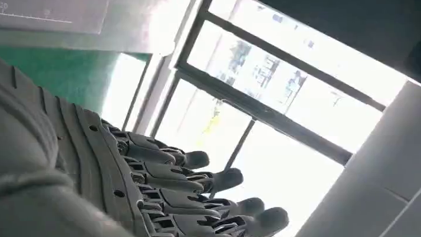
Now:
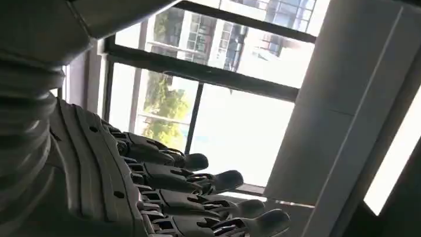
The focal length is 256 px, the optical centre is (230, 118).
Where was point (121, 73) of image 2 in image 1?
[183, 90]
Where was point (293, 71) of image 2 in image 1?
[351, 134]
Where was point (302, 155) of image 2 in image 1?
[337, 224]
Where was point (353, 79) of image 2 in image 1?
[417, 161]
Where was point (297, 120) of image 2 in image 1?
[343, 185]
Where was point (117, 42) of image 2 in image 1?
[188, 61]
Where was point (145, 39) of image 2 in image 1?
[213, 63]
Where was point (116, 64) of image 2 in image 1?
[181, 80]
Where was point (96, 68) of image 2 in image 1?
[163, 79]
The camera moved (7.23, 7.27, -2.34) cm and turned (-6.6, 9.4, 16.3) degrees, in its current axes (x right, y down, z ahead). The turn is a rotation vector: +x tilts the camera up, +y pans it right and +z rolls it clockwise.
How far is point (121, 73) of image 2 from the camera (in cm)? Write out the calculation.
Same point in image 1: (183, 90)
Lens distortion: small
Corrected for the turn = (183, 90) rotated by (6.6, -9.4, -16.3) degrees = (126, 80)
Parallax in y = 80 - 73 = 7 px, too small to triangulate
Estimated depth ≈ 293.1 cm
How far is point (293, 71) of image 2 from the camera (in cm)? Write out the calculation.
Same point in image 1: (351, 134)
Lens distortion: small
Corrected for the turn = (351, 134) rotated by (6.6, -9.4, -16.3) degrees = (300, 78)
Parallax in x = 300 - 293 = 7 px, too small to triangulate
Estimated depth ≈ 293.2 cm
